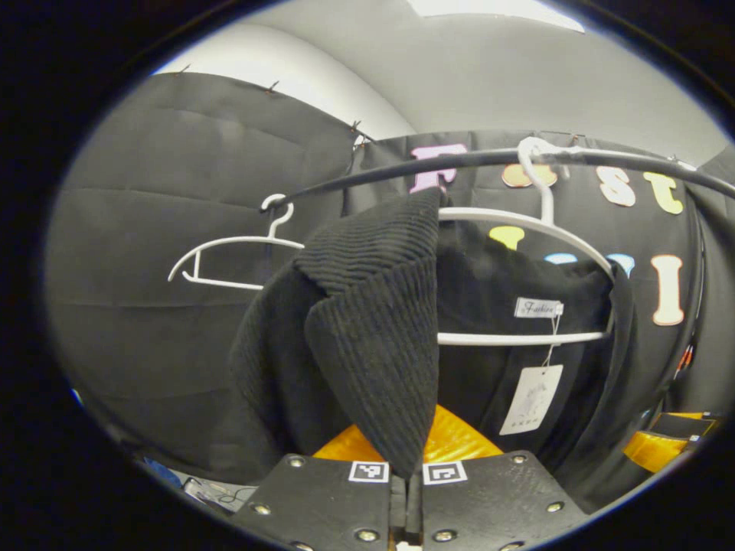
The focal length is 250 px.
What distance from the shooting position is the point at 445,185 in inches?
39.92

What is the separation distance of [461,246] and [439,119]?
311.1 centimetres

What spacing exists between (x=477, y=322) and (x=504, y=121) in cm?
311.4

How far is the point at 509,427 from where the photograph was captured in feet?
0.576

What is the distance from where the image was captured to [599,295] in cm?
16.2

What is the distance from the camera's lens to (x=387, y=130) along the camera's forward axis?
2.095 m

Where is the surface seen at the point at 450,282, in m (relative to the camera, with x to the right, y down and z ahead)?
(0.064, 0.006, 0.181)

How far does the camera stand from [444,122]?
7.708 feet

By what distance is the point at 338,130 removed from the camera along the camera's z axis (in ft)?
4.111

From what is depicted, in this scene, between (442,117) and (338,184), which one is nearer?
(338,184)

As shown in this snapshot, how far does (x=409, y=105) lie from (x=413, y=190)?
2.106 meters

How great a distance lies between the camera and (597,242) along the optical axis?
569 mm

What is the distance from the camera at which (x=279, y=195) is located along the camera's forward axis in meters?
0.447

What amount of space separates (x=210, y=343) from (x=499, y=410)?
933mm

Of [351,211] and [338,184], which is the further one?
[351,211]

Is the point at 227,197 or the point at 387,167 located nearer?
the point at 387,167

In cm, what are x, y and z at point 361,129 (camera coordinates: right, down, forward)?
(-8.6, -114.6, 142.3)

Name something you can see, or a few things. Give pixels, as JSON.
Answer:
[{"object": "black garment", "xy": [367, 321]}]
